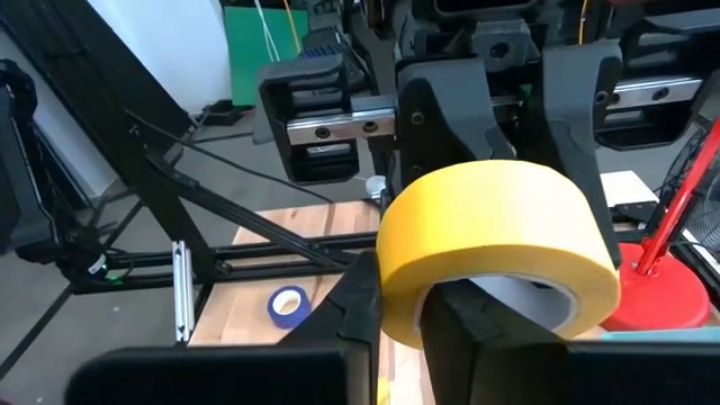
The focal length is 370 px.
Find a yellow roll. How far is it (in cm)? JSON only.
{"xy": [491, 219], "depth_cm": 7.7}
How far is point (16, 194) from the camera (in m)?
0.58
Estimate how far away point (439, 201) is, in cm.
8.4
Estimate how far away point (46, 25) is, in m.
0.38
